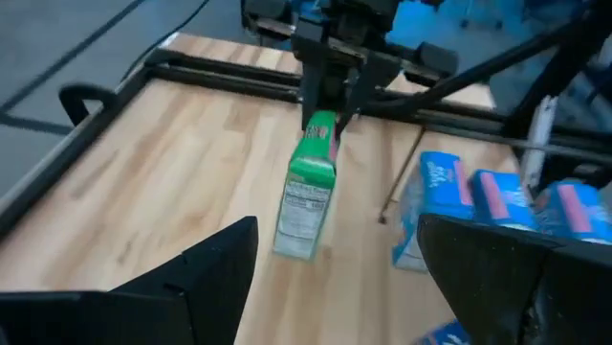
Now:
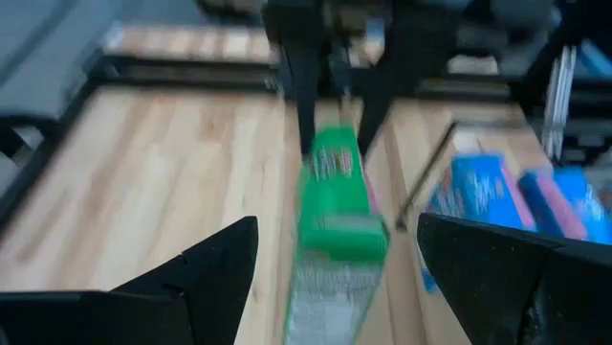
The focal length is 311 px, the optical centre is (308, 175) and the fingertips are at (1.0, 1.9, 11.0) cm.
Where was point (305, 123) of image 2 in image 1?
[306, 115]
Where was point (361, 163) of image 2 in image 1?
[333, 135]
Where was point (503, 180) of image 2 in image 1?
[454, 171]
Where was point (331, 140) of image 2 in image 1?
[317, 119]
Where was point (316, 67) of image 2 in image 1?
[319, 80]
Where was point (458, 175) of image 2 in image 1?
[423, 167]
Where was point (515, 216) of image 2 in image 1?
[457, 197]
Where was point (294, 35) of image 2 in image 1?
[307, 57]
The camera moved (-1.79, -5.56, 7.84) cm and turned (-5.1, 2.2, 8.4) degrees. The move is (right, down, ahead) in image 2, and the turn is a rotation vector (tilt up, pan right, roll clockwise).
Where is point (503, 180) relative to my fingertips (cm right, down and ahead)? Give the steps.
In image 1: (454, 171)
Lens distortion: small
Corrected for the turn = (454, 171) rotated by (5.1, -2.2, -8.4) degrees = (437, 123)
Parallax in x = 437 − 503 = -66 px
Pixels from centre = 437 − 308 = 129 px
Depth = (focal length × move right − pixels from centre × move ahead) ÷ parallax = (311 × (-1.79) − 129 × 7.84) ÷ (-66) = (-556.69 − 1011.36) ÷ (-66) = -1568.05 ÷ (-66) = 23.8 cm
Right of the camera ≈ 15.1 cm
Down from the camera ≈ 0.4 cm
From the fingertips = (right, down, depth) − fingertips = (15.1, 0.4, 23.8) − (1.0, 1.9, 11.0) = (14.1, -1.5, 12.8) cm
If I closed now, would that point be between the fingertips? no
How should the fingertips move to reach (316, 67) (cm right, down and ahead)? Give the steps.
In image 1: (319, 80)
Lens distortion: small
Corrected for the turn = (319, 80) rotated by (5.1, -2.2, -8.4) degrees = (291, 49)
Parallax in x = 291 − 316 = -25 px
Pixels from centre = 291 − 308 = -17 px
Depth = (focal length × move right − pixels from centre × move ahead) ÷ parallax = (311 × (-1.79) − (-17) × 7.84) ÷ (-25) = (-556.69 − (-133.28)) ÷ (-25) = -423.41 ÷ (-25) = 16.9 cm
Right of the camera = (x − centre x) × depth ÷ focal length = (316 − 308) × 16.9 ÷ 311 = 0.4 cm
Down from the camera = (y − centre y) × depth ÷ focal length = (67 − 175) × 16.9 ÷ 311 = -5.9 cm
From the fingertips = (right, down, depth) − fingertips = (0.4, -5.9, 16.9) − (1.0, 1.9, 11.0) = (-0.6, -7.8, 5.9) cm
If I closed now, would that point be between the fingertips? no
